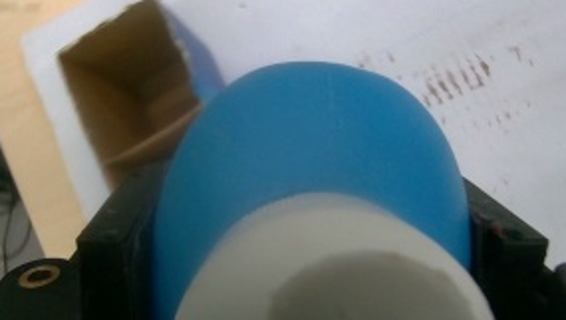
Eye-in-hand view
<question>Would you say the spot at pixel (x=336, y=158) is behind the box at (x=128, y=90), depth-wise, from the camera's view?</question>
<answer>no</answer>
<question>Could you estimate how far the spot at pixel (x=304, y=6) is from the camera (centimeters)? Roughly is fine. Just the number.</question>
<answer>48</answer>
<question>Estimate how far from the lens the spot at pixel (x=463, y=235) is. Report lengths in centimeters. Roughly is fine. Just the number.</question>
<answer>8</answer>
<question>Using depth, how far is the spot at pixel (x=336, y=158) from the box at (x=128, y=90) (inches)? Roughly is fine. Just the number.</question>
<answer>17</answer>
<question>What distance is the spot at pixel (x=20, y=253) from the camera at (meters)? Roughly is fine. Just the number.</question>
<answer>1.25</answer>
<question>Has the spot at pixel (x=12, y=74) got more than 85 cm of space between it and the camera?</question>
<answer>no</answer>
